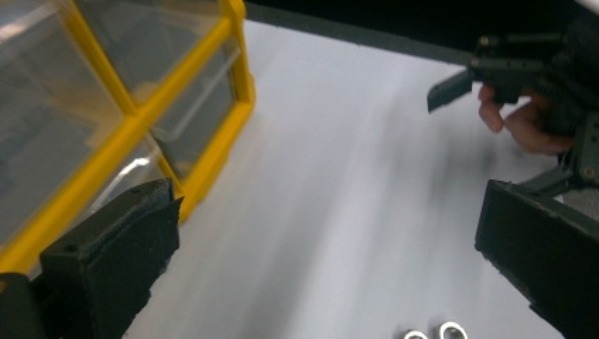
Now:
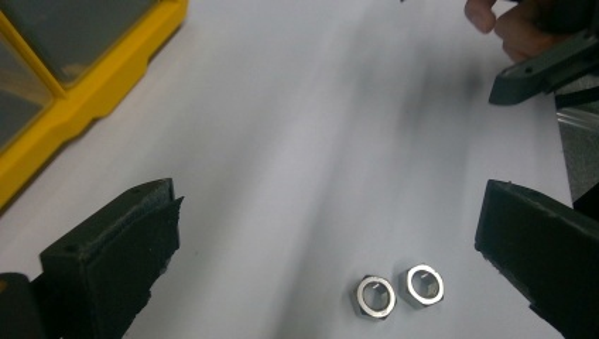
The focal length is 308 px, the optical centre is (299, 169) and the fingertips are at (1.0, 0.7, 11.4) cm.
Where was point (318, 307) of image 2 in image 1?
out of view
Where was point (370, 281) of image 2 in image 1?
[412, 335]
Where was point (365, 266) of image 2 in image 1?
[406, 322]
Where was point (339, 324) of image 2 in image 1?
out of view
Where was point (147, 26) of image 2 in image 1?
[230, 125]
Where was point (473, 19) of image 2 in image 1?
[486, 121]
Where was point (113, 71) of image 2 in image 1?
[210, 166]
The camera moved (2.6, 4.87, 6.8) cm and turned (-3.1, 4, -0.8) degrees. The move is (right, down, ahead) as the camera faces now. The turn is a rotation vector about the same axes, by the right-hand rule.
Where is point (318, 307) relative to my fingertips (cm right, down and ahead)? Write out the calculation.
Match in image 1: out of view, so can't triangulate
Depth by eye ≈ 16.7 cm
Right of the camera = (x - centre x) · depth / focal length = (318 - 299) · 16.7 / 308 = 1.0 cm
Down from the camera = (y - centre y) · depth / focal length = (307 - 169) · 16.7 / 308 = 7.5 cm
From the fingertips = (right, down, depth) - fingertips = (1.0, 7.5, 16.7) - (1.0, 0.7, 11.4) = (0.0, 6.8, 5.3) cm
Is that point where the fingertips would close? no
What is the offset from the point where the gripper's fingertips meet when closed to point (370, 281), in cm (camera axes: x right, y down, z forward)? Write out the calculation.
Match in image 1: (412, 335)
Lens distortion: small
Corrected for the turn = (412, 335) rotated by (3.1, -4, 0.8) degrees = (383, 312)
Disparity in y = 312 - 281 = 31 px
Pixels from centre = 312 - 169 = 143 px
Depth = (focal length · move down - pixels from centre · move ahead) / disparity = (308 · 4.87 - 143 · 6.8) / 31 = (1499.96 - 972.4) / 31 = 527.56 / 31 = 17.0 cm
Right of the camera = (x - centre x) · depth / focal length = (370 - 299) · 17.0 / 308 = 3.9 cm
Down from the camera = (y - centre y) · depth / focal length = (281 - 169) · 17.0 / 308 = 6.2 cm
From the fingertips = (right, down, depth) - fingertips = (3.9, 6.2, 17.0) - (1.0, 0.7, 11.4) = (2.9, 5.5, 5.6) cm
Is that point where the fingertips would close? no
